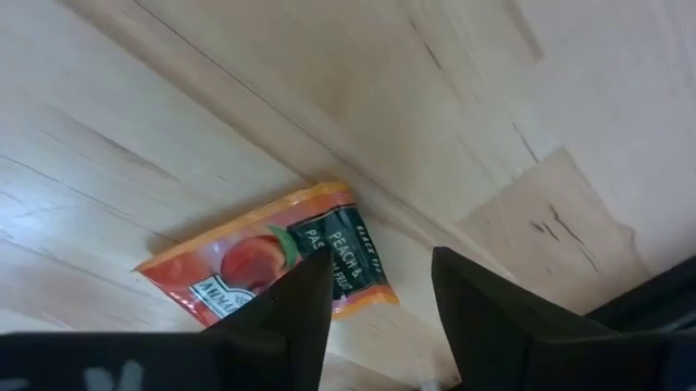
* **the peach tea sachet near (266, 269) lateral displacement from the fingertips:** left: 4 cm
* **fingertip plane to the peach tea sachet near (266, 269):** 1 cm
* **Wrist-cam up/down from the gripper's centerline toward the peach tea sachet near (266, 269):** down
